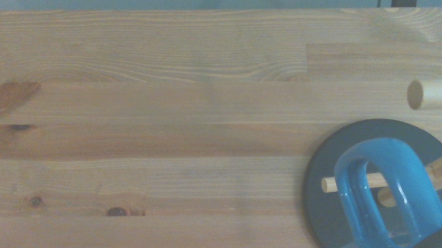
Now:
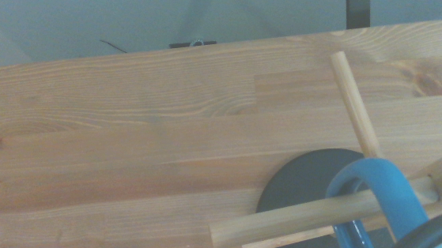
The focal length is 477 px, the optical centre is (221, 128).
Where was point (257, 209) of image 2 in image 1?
[305, 177]
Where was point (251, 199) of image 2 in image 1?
[298, 166]
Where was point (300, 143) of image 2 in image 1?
[350, 114]
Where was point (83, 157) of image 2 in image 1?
[126, 110]
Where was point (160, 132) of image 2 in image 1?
[207, 92]
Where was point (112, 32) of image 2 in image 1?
[126, 6]
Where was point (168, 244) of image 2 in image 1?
[211, 204]
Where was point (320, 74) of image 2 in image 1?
[373, 49]
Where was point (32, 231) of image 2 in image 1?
[70, 181]
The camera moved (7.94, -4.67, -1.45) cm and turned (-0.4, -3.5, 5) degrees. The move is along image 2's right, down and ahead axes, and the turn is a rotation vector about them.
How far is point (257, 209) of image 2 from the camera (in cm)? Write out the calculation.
In image 1: (305, 177)
Lens distortion: small
Corrected for the turn = (305, 177) rotated by (0.4, 3.5, -5) degrees = (339, 165)
Shift in x = 339 - 257 = 82 px
Pixels from centre = 339 - 221 = 118 px
Depth = (focal length * move right - pixels from centre * move ahead) / shift = (477 * 7.94 - 118 * (-1.45)) / 82 = (3787.38 - (-171.1)) / 82 = 3958.48 / 82 = 48.3 cm
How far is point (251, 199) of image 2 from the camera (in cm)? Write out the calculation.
In image 1: (298, 166)
Lens distortion: small
Corrected for the turn = (298, 166) rotated by (0.4, 3.5, -5) degrees = (331, 155)
Shift in x = 331 - 251 = 80 px
Pixels from centre = 331 - 221 = 110 px
Depth = (focal length * move right - pixels from centre * move ahead) / shift = (477 * 7.94 - 110 * (-1.45)) / 80 = (3787.38 - (-159.5)) / 80 = 3946.88 / 80 = 49.3 cm
